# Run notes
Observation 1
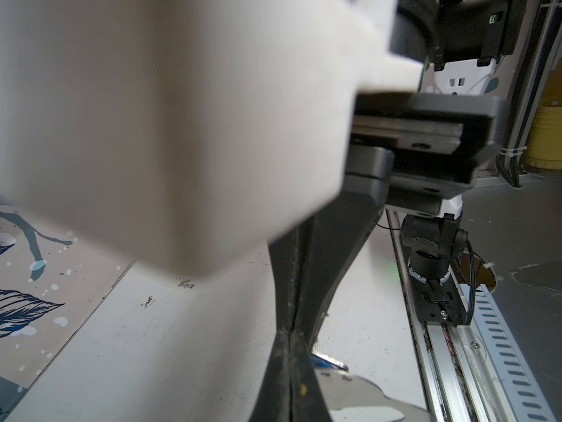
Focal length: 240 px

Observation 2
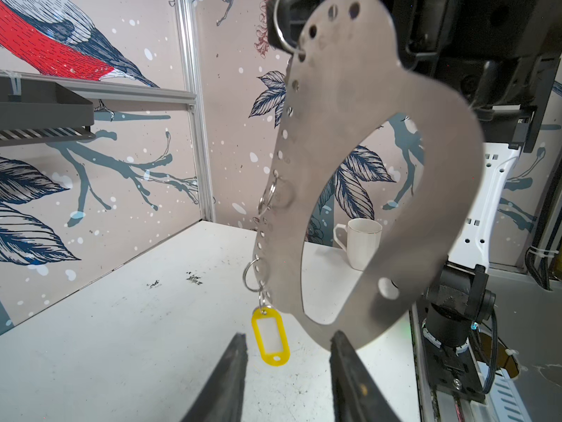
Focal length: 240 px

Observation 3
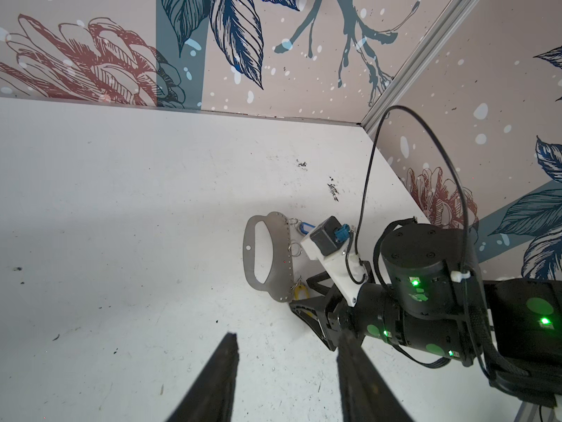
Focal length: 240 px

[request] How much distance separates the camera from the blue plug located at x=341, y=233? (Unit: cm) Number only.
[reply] 26.5
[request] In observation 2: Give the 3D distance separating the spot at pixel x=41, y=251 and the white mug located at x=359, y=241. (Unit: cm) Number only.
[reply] 71.9
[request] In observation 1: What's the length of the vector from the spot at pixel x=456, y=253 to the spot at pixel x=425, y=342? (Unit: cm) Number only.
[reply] 14.0
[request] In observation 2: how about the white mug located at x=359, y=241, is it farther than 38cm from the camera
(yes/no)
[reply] yes
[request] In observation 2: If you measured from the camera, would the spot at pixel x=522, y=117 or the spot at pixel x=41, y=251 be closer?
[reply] spot at pixel x=522, y=117
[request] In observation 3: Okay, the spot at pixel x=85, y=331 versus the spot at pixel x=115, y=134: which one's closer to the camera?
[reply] spot at pixel x=85, y=331
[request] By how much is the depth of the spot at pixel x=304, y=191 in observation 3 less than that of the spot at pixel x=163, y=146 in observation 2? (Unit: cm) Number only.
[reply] 26.5
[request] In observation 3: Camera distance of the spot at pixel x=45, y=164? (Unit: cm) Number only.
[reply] 32.5
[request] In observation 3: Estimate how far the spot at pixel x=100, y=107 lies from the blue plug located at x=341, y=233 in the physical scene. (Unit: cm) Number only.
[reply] 44.3
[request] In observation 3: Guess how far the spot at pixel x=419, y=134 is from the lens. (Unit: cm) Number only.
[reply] 69.4
